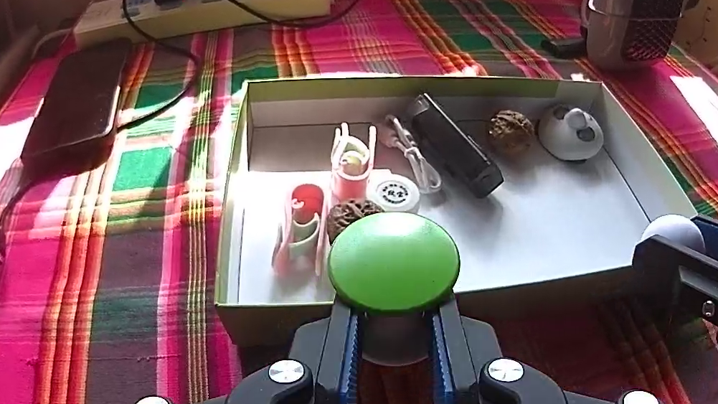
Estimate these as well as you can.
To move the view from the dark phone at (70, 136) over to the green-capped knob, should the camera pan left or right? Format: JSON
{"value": "right"}
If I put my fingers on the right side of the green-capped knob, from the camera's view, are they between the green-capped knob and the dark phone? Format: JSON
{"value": "no"}
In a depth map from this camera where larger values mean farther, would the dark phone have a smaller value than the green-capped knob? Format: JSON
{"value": "no"}
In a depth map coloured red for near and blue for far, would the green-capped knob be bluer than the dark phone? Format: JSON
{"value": "no"}
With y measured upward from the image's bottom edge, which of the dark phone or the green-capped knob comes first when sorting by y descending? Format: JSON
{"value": "the dark phone"}
